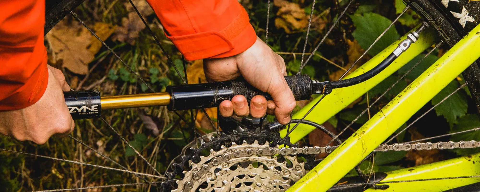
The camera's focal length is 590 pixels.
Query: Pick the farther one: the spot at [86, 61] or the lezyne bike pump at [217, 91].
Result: That's the spot at [86, 61].
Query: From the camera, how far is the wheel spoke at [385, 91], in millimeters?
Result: 710 mm from the camera.
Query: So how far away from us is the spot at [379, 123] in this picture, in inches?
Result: Looks like 26.0 in.
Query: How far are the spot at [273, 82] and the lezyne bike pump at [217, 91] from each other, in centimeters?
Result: About 6.2 cm apart.
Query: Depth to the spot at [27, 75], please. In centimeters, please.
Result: I'd say 52.9 cm.
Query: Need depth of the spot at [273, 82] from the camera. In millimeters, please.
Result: 637 mm from the camera.
